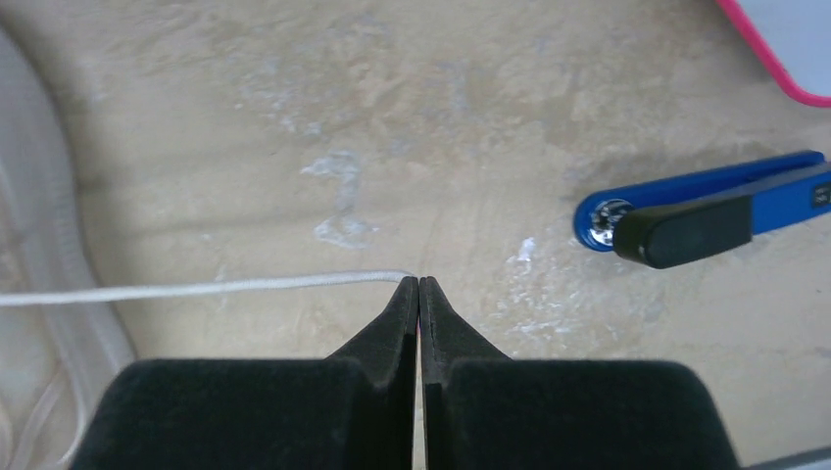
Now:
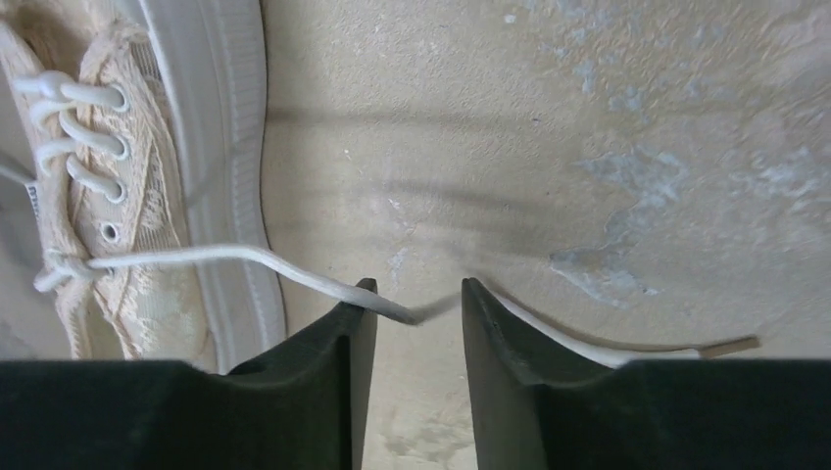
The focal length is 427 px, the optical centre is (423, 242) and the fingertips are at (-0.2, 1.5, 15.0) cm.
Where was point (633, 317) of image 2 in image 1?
[373, 250]
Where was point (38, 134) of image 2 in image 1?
out of view
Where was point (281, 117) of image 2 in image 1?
[92, 187]
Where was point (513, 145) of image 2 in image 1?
[266, 171]
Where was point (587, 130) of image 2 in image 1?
[300, 151]
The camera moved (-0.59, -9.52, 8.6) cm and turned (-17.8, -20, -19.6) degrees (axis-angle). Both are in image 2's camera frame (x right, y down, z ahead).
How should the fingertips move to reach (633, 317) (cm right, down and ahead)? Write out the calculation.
In image 1: (373, 250)
Lens distortion: small
With the camera's turn undone = (373, 250) rotated by (17.8, 20, 19.6) degrees = (548, 122)
Disparity in y = 122 - 317 = -195 px
Pixels from centre = 122 - 242 = -120 px
Depth = (focal length * move down - pixels from centre * move ahead) / disparity = (427 * (-9.52) - (-120) * 8.6) / (-195) = (-4065.04 - (-1032)) / (-195) = -3033.04 / (-195) = 15.6 cm
Right of the camera = (x - centre x) * depth / focal length = (633 - 423) * 15.6 / 427 = 7.7 cm
Down from the camera = (y - centre y) * depth / focal length = (317 - 242) * 15.6 / 427 = 2.7 cm
Offset = (right, down, depth) - fingertips = (7.7, 2.7, 15.6) - (-0.2, 1.5, 15.0) = (7.9, 1.2, 0.6) cm
Between the fingers? no
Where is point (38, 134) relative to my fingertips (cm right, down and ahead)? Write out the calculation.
In image 1: out of view, so can't triangulate
Depth ≈ 15.0 cm
Right of the camera ≈ -13.7 cm
Down from the camera ≈ -3.8 cm
Offset = (right, down, depth) - fingertips = (-13.7, -3.8, 15.0) - (-0.2, 1.5, 15.0) = (-13.5, -5.3, 0.0) cm
Between the fingers? no
